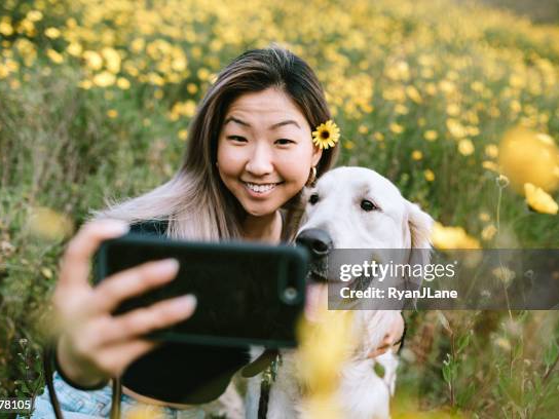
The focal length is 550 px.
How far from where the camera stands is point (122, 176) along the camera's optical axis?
3.11m

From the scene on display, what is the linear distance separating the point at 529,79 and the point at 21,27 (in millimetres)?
5383

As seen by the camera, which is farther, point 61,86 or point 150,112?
point 150,112

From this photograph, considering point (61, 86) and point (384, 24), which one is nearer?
point (61, 86)

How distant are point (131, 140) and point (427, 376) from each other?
2.34 meters

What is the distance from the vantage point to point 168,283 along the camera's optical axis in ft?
2.80

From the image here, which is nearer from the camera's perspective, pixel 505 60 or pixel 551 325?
pixel 551 325

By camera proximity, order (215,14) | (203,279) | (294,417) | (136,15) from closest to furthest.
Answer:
(203,279) → (294,417) → (136,15) → (215,14)

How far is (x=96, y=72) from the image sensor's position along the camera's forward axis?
4046 mm

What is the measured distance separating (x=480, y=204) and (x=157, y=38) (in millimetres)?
3505

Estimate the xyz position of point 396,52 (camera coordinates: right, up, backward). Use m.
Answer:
(1.34, 1.80, -6.29)

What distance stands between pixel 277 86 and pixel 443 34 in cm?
736

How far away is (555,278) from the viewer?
2.88m

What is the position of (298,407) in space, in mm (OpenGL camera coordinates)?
(65, -677, -1871)

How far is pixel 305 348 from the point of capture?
715 millimetres

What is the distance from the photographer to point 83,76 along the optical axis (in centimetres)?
360

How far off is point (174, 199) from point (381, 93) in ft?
9.36

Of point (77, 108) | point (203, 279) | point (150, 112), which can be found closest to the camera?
point (203, 279)

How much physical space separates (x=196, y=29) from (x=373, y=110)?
8.82ft

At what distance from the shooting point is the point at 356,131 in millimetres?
3610

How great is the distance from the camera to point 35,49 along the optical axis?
14.2 feet

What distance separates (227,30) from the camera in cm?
567

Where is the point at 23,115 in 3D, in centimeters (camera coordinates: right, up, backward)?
(-156, 57, -330)
